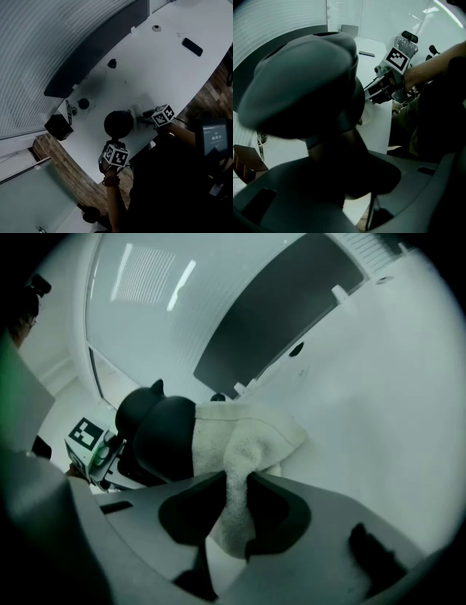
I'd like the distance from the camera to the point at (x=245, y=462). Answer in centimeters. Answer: 9.9
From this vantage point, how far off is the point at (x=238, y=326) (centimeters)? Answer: 31.7
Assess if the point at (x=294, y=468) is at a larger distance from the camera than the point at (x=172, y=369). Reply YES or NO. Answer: NO
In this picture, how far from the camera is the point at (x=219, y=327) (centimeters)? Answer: 32.8
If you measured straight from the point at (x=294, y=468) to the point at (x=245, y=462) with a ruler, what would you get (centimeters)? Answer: 5.6
